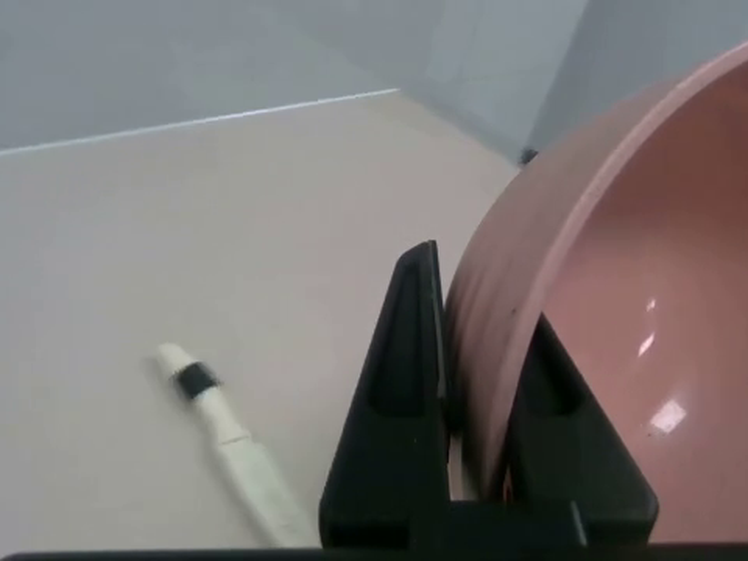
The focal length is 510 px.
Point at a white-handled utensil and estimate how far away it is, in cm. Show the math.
Pixel: (231, 452)
Endpoints: (217, 460), (252, 437)
Span in the image = √((252 − 217)² + (460 − 437)²) = 42 px
Real span ≈ 2.5 cm
Distance = focal length × real span ÷ span in the image = 510 × 2.5 ÷ 42 = 30.4 cm
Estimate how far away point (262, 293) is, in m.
0.428
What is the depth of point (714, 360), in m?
0.160
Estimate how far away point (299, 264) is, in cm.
47.5
